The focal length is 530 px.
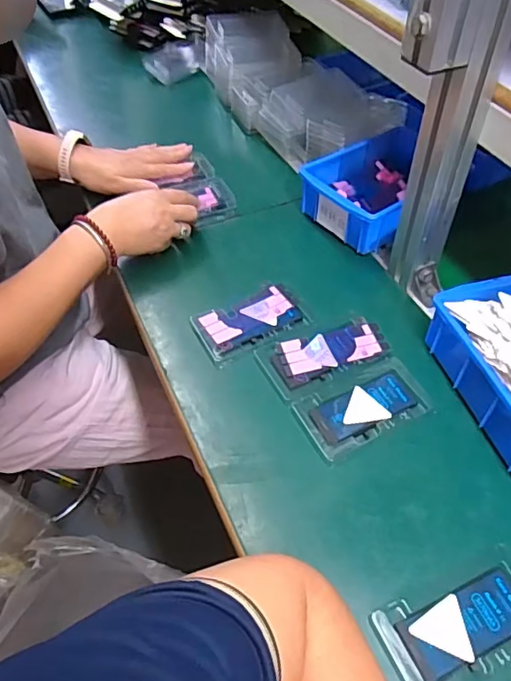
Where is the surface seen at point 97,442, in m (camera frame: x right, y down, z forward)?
(-0.223, 0.145, 0.751)

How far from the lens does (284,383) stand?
1.751 ft

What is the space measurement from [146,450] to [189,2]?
848 millimetres

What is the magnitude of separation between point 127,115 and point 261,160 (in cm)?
80.4

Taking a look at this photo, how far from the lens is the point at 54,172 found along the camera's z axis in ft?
2.414

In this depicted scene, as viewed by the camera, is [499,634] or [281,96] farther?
[281,96]

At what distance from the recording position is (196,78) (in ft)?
3.208

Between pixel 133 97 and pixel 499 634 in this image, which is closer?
pixel 499 634

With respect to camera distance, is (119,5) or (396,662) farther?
(119,5)

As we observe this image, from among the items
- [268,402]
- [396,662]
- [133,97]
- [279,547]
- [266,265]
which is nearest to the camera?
[396,662]

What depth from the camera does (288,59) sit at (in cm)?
88.8

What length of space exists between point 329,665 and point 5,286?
0.457 metres

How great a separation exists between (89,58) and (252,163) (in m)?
0.768

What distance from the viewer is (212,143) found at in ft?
2.953

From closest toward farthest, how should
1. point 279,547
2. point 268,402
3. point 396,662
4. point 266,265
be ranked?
point 396,662
point 279,547
point 268,402
point 266,265

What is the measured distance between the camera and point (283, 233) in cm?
68.9

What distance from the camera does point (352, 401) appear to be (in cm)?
51.5

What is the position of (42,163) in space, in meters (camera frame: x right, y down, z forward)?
(-0.280, -0.233, 0.706)

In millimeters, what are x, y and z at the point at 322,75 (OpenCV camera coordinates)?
(103, -405, 816)

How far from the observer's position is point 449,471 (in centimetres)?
47.0

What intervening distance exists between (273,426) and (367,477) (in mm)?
100

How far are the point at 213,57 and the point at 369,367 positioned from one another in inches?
26.53

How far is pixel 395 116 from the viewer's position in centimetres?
71.4
